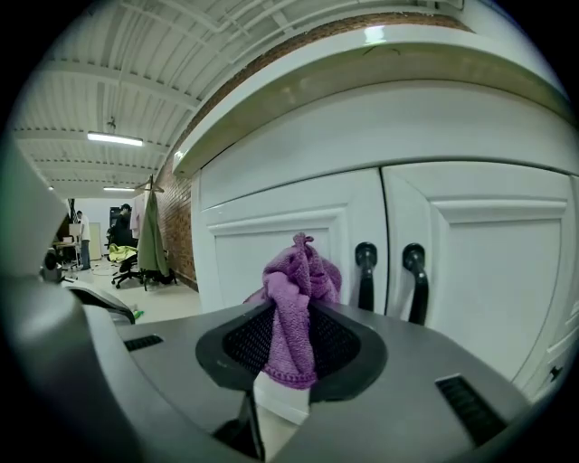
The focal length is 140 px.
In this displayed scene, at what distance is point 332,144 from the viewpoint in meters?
0.110

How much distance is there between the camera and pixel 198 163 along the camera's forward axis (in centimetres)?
21.4

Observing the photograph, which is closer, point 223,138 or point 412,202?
point 412,202

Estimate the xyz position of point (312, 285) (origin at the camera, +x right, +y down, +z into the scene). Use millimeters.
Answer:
(15, 40, 99)

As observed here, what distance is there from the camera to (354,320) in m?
0.066

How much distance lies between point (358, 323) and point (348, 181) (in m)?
0.103

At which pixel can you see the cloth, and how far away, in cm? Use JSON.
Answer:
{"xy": [296, 311], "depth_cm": 8.5}

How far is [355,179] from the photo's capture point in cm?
10.4

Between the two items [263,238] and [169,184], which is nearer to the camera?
[263,238]

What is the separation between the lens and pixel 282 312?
0.086 m

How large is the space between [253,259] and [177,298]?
163.0cm

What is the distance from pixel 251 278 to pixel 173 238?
2.342 m

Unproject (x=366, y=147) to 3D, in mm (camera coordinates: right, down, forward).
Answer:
(62, -71, 96)

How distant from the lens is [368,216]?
10.1cm

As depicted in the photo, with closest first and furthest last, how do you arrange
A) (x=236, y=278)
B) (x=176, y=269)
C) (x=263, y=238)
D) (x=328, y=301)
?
(x=328, y=301) < (x=263, y=238) < (x=236, y=278) < (x=176, y=269)

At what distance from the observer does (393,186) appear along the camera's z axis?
0.089 meters

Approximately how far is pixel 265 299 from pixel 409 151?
0.535 ft

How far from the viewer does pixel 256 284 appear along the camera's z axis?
0.167 metres
